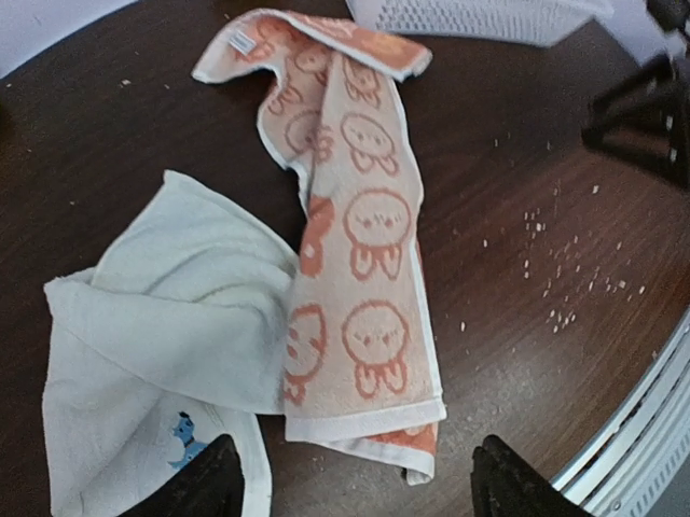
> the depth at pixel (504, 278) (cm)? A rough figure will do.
28 cm
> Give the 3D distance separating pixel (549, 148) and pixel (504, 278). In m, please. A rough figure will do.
0.16 m
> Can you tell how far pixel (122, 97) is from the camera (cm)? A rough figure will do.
29 cm
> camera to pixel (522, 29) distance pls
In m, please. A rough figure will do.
0.34 m
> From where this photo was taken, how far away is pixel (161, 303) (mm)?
211 mm
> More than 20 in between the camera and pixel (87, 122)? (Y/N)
N
